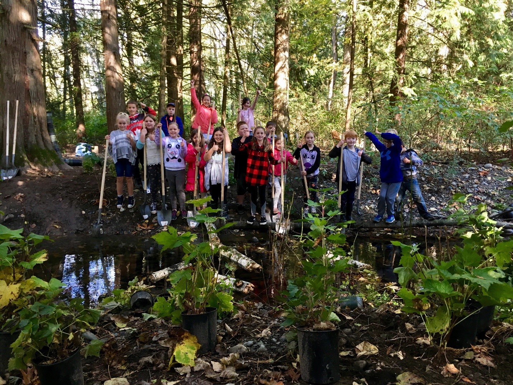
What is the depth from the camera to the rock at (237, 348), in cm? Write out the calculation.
Opposite edges: (228, 349), (248, 349)
True size across the view ≈ 16.2 cm
Apparent size = 248 − 228 = 20 px
Focal length ≈ 370 px
Distance from the camera = focal length × true size / apparent size = 370 × 16.2 / 20 = 299.7 cm
